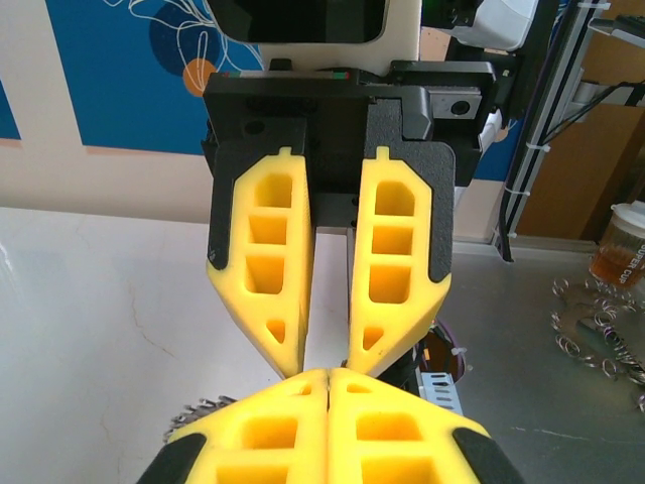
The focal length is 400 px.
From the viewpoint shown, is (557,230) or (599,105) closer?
(599,105)

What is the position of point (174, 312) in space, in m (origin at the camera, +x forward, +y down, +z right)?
(0.557, 0.100, -0.209)

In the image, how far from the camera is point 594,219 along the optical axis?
980 mm

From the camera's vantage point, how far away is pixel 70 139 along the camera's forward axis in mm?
707

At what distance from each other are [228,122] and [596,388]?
57.5cm

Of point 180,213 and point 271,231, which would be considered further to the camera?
point 180,213

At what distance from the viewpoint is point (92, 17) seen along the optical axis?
602 millimetres

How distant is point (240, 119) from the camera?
128 millimetres

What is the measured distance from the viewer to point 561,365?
52.7 cm

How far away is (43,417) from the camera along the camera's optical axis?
1.354 ft

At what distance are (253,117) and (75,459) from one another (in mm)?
420

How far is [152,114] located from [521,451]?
2.363 feet

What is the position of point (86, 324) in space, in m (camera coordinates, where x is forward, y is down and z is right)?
(0.525, 0.110, -0.317)

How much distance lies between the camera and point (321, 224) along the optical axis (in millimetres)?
167

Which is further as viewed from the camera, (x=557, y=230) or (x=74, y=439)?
(x=557, y=230)

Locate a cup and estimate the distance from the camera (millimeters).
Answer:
[624, 247], 650 millimeters

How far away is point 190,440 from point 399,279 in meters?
0.065

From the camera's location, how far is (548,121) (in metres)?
0.635
